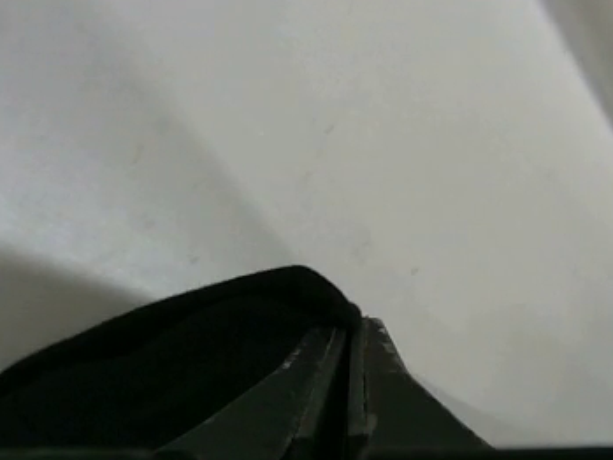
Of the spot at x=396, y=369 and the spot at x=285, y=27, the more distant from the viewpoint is the spot at x=285, y=27.
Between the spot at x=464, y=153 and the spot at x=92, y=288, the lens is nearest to the spot at x=92, y=288.
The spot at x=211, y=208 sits 28 centimetres from the camera.
